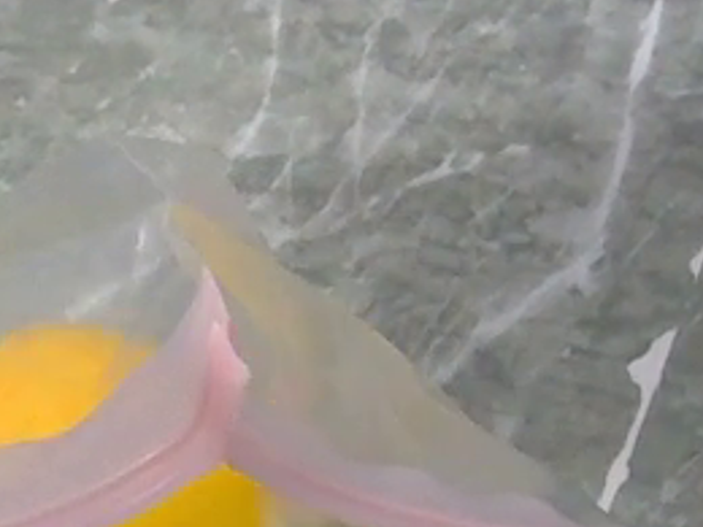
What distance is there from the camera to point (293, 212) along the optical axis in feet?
1.346

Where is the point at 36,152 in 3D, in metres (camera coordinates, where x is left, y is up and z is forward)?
(0.116, 0.040, 0.427)

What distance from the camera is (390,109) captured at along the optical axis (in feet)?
1.363

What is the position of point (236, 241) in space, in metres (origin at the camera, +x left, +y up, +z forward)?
(0.040, 0.007, 0.403)

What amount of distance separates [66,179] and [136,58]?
5.2cm

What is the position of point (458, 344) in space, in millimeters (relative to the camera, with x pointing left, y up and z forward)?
(-34, -27, 392)

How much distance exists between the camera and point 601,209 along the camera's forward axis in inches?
15.68

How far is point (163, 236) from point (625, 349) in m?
0.158

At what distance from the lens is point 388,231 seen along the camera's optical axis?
1.326ft

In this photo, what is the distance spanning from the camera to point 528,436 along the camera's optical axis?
38.2 cm

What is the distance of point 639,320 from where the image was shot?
387 mm

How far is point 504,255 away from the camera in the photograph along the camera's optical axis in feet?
1.305

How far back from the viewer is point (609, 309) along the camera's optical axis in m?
0.389

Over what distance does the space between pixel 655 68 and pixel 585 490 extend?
14.1cm

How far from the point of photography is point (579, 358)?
1.267 ft
